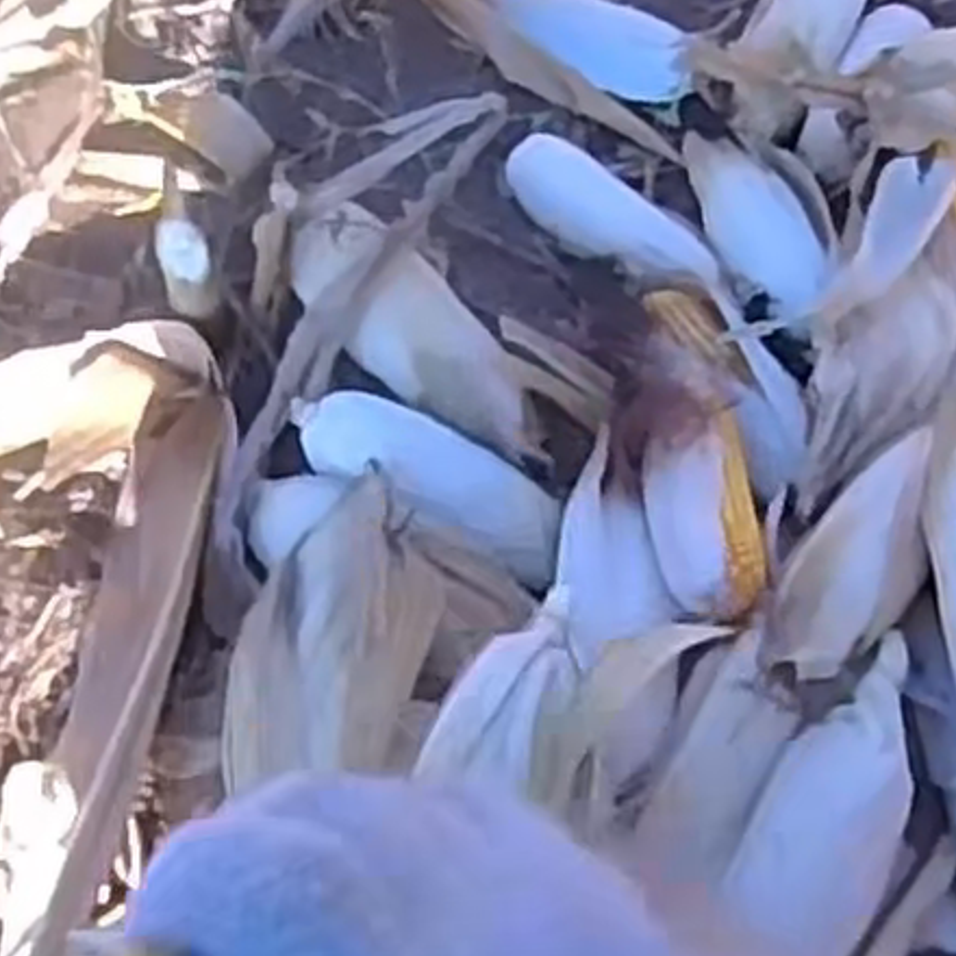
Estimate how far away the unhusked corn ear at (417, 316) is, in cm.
92.6
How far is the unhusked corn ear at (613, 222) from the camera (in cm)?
102.7
